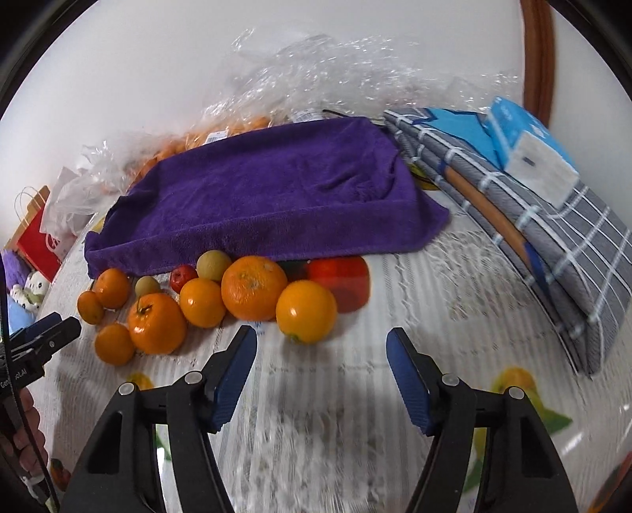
> Estimate the distance between the camera and the spot at pixel (x=450, y=84).
A: 37 mm
B: 75 mm
C: 151 mm
D: 305 mm
D
> Estimate the distance between the camera and the stemmed orange @ (x=157, y=323).
A: 174 mm
B: 82 mm
C: 56 mm
D: 120 mm
D
> Estimate the distance between the camera and the spot at pixel (x=267, y=233).
A: 581 mm
B: 162 mm
C: 307 mm
B
> Estimate the distance between the camera and the spot at pixel (x=418, y=403).
A: 70 mm
B: 22 mm
C: 124 mm
D: 40 mm
A
> Estimate the distance between the camera and the spot at pixel (x=192, y=375).
A: 71 mm
B: 36 mm
C: 18 mm
D: 139 mm
A
